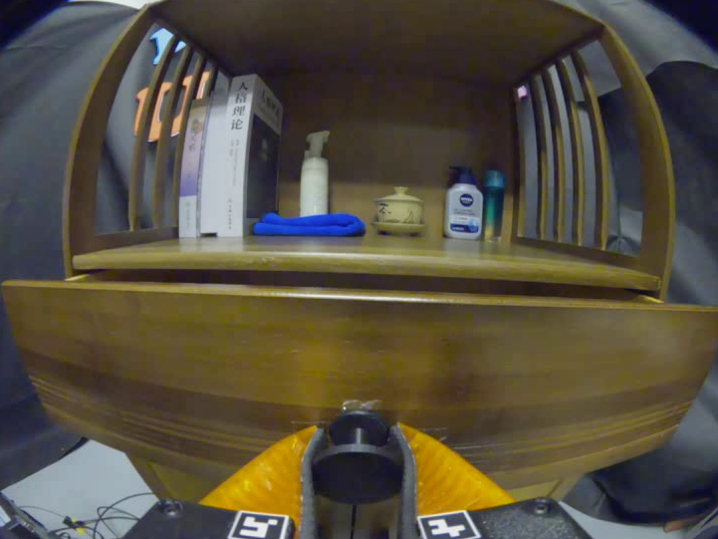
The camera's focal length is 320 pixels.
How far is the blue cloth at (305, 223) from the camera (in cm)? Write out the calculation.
Real span ~ 14.0 cm
Opposite edges: (256, 223), (364, 225)
Span in the image = sqrt((364 - 256)**2 + (225 - 223)**2) = 108 px
Depth = focal length * real span / span in the image = 320 * 14.0 / 108 = 41.5 cm
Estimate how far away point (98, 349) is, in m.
0.137
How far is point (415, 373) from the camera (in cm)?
14.0
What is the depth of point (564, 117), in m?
0.313
